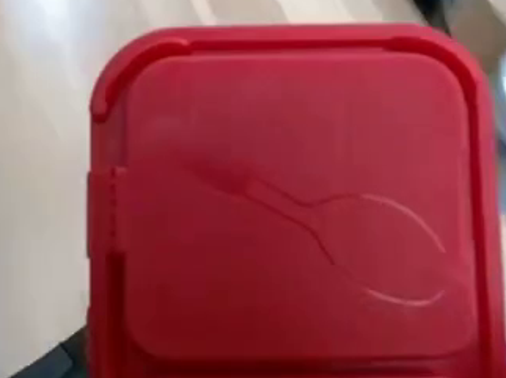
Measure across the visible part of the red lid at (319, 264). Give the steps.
Real size ≈ 4.7 cm
Edges: (90, 266), (500, 263)
Apparent size = √((500 − 90)² + (266 − 263)²) = 410 px
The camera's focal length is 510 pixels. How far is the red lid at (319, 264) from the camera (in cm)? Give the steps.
Distance = focal length × real size / apparent size = 510 × 4.7 / 410 = 5.8 cm
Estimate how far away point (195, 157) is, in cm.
5.9
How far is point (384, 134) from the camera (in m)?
0.059
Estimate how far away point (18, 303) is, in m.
0.247
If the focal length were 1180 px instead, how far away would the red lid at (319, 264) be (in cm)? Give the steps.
Distance = focal length × real size / apparent size = 1180 × 4.7 / 410 = 13.5 cm
